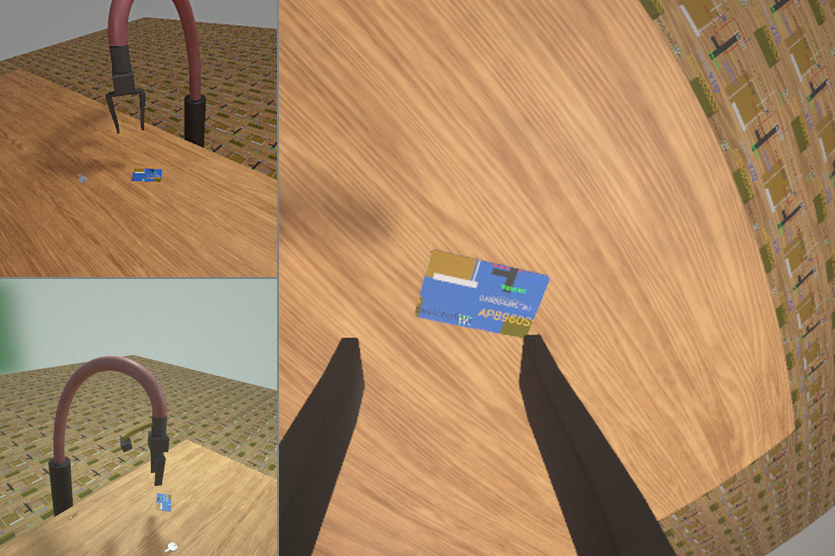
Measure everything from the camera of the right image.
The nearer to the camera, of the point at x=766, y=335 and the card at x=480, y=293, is the card at x=480, y=293.
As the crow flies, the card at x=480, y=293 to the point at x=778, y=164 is 1236 mm.
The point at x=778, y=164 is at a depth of 1184 mm.
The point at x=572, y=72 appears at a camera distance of 238 mm.
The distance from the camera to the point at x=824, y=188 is 1283 mm.
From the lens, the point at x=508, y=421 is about 354 mm away.
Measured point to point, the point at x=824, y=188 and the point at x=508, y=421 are 1442 mm apart.
